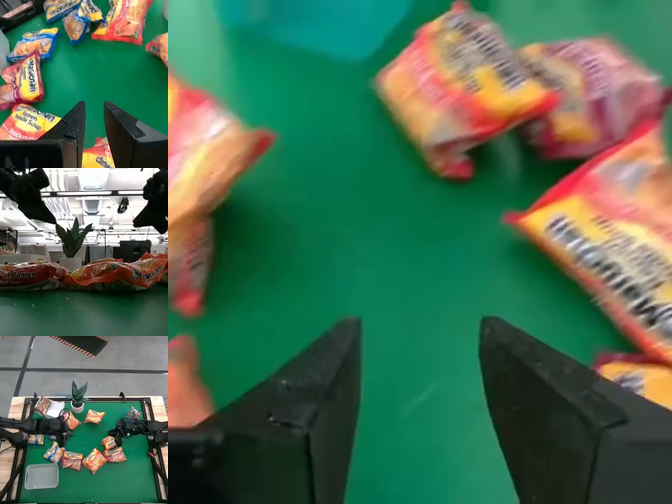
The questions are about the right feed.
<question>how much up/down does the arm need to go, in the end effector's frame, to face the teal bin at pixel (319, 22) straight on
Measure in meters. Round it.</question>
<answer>Up 0.11 m.</answer>
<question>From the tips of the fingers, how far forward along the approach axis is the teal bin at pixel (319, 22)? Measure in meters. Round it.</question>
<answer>About 0.35 m.</answer>
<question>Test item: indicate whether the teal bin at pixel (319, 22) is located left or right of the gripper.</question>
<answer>Left.</answer>
